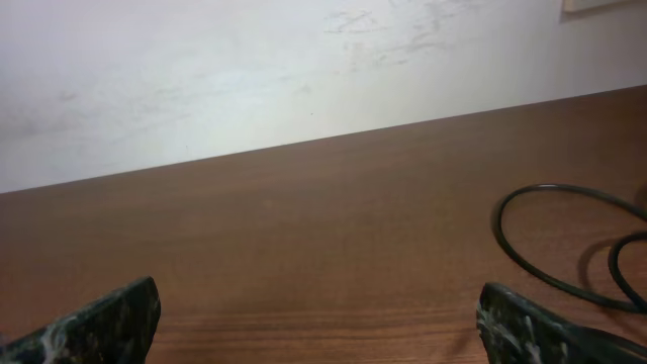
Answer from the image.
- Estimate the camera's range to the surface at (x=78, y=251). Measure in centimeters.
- I'd say 47 centimeters.
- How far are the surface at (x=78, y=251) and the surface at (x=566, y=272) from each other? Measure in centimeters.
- I'd say 59 centimeters.
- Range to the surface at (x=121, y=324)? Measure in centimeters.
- Looks like 8 centimeters.
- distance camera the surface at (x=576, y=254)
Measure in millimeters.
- The depth is 289 millimeters.
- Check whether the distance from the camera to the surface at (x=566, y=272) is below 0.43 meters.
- Yes
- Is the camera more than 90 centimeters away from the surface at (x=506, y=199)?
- No
